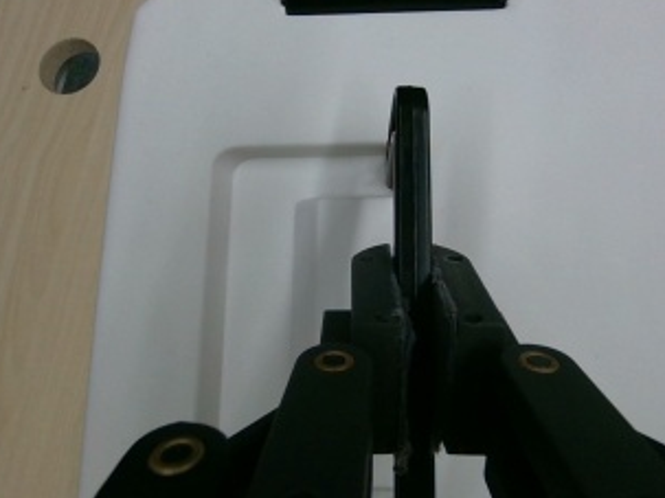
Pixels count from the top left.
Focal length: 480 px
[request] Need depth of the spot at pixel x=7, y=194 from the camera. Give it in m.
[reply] 0.374 m
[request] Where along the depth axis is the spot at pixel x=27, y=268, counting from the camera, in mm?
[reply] 358 mm
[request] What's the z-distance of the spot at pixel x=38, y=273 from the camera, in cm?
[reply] 35.6 cm
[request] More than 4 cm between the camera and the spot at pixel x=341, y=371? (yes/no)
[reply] yes
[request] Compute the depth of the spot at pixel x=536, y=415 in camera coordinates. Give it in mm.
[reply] 59 mm
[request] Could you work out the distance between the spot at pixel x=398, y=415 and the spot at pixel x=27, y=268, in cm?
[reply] 36.2 cm
